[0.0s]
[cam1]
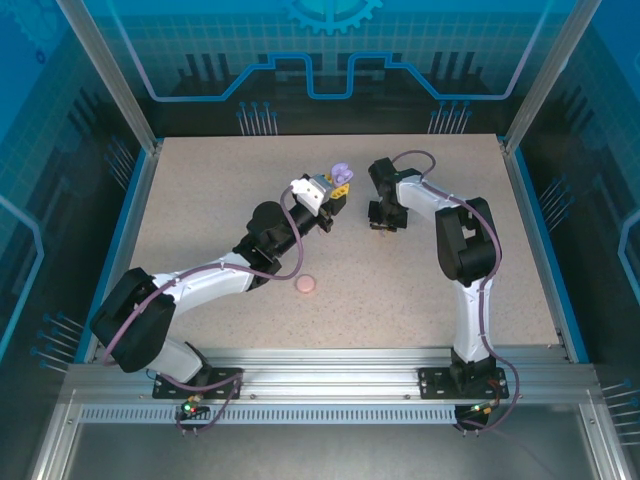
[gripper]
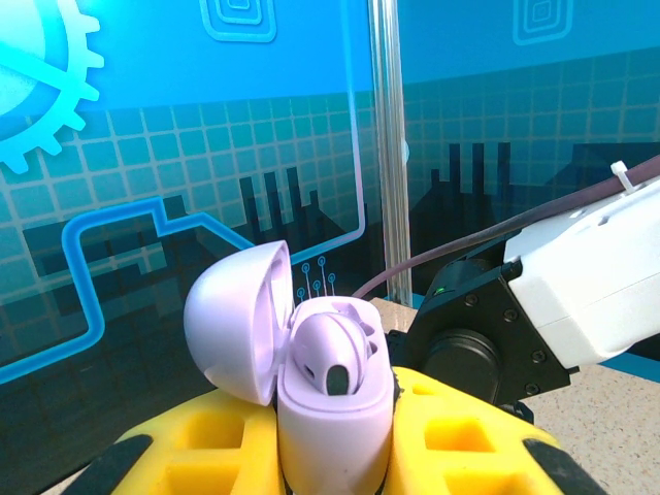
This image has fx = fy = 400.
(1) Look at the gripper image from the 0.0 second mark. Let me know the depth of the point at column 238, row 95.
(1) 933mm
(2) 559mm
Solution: (2) 559mm
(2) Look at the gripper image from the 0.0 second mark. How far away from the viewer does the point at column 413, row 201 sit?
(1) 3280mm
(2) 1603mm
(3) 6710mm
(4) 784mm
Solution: (4) 784mm
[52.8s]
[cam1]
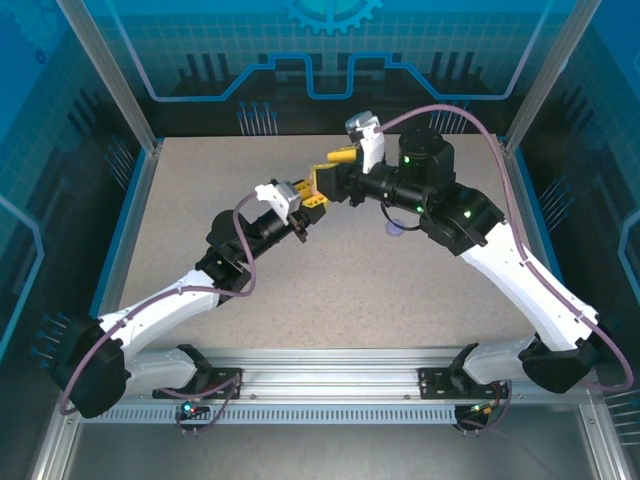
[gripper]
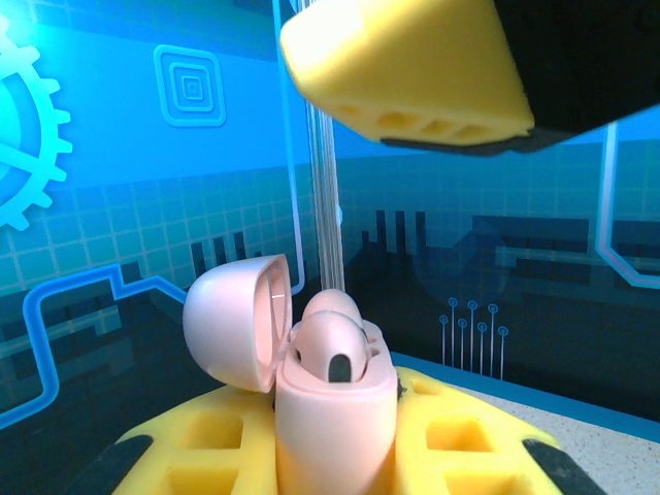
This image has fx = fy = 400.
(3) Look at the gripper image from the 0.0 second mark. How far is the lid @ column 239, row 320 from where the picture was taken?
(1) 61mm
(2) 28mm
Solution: (1) 61mm
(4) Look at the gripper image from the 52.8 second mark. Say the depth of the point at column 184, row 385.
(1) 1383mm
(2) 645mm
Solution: (2) 645mm
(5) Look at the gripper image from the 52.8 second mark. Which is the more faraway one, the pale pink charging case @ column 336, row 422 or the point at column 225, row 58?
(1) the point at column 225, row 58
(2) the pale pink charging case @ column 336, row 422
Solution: (1) the point at column 225, row 58
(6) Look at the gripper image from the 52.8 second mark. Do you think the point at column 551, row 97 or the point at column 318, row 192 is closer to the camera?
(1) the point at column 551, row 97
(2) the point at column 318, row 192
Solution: (1) the point at column 551, row 97
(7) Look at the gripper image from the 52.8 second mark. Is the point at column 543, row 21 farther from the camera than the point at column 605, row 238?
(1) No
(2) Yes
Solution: (1) No
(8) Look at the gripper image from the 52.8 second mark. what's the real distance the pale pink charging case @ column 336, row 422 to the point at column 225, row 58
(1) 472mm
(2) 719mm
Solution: (2) 719mm
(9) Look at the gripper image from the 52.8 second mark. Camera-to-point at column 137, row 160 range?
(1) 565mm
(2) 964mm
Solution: (1) 565mm
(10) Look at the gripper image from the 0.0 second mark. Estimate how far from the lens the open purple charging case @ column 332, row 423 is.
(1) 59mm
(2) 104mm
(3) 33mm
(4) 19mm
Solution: (1) 59mm
